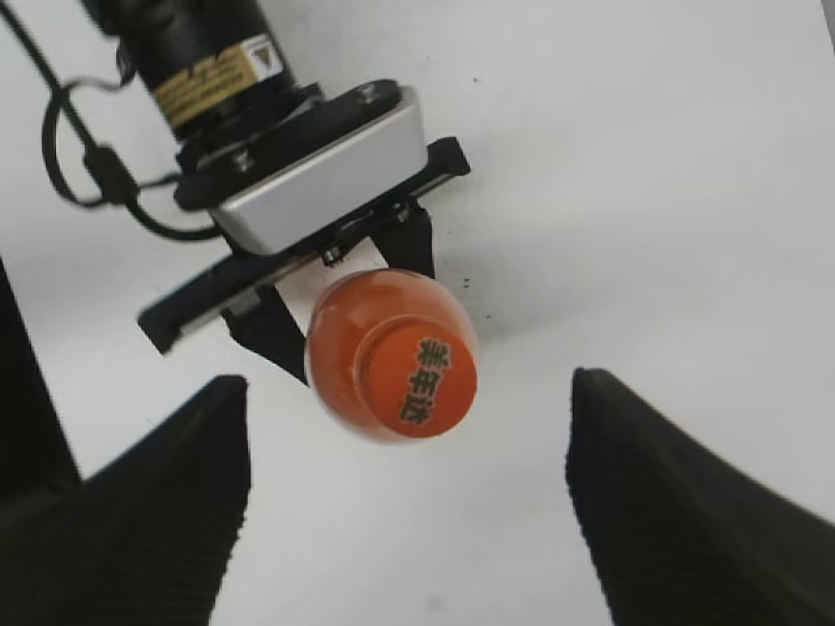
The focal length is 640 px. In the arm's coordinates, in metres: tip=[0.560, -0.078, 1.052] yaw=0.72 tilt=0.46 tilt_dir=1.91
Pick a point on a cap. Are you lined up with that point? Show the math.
Cap: pixel (419, 373)
Where the gripper would land: (381, 388)
Offset right in the picture: about 0.009 m
Offset up in the picture: about 0.004 m
Picture right, in the arm's axes = (cos(yaw), sin(yaw)) = (cos(0.72), sin(0.72)) = (0.752, 0.659)
Picture up, in the arm's axes = (-sin(yaw), cos(yaw)) = (-0.659, 0.752)
Move = offset right * picture right + offset up * picture up = 0.009 * (0.752, 0.659) + 0.004 * (-0.659, 0.752) = (0.004, 0.009) m
Goal = tip + move = (0.560, -0.078) + (0.004, 0.009) = (0.564, -0.069) m
Distance to move = sqrt(0.004^2 + 0.009^2) = 0.010 m
Lined up (within 0.02 m)? 0.010 < 0.02, so yes
